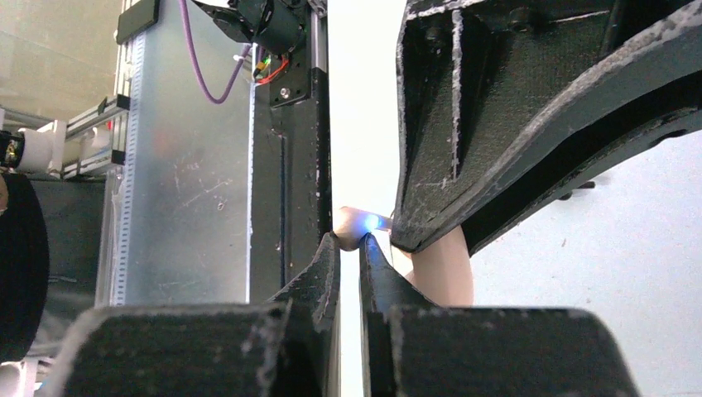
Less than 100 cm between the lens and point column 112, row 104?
yes
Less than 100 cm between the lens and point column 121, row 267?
yes
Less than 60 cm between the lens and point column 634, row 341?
yes
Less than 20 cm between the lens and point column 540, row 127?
yes
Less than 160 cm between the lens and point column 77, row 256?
yes
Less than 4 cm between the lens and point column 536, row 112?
no
